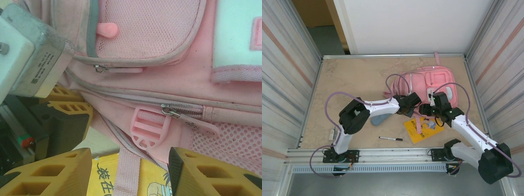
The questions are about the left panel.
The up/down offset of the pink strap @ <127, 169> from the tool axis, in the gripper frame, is 7.5 centimetres down.
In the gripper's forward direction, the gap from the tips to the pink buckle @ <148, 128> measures 4.3 centimetres.
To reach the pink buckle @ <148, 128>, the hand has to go right.
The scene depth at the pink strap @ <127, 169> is 17.2 centimetres.
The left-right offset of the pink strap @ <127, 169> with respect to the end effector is 0.4 centimetres to the left.
